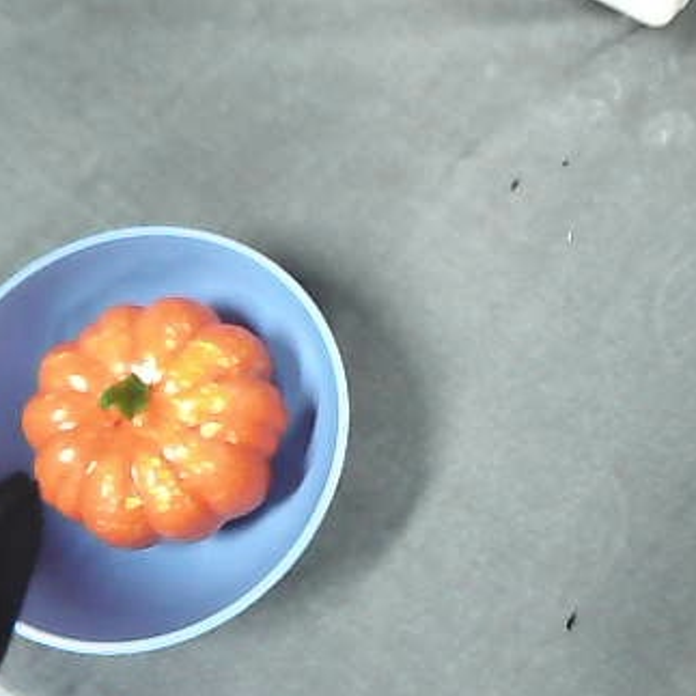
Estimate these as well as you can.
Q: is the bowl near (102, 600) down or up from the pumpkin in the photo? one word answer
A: down
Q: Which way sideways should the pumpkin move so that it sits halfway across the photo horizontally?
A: right
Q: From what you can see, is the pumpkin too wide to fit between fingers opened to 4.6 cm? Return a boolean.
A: true
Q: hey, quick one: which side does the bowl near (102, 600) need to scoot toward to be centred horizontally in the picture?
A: right
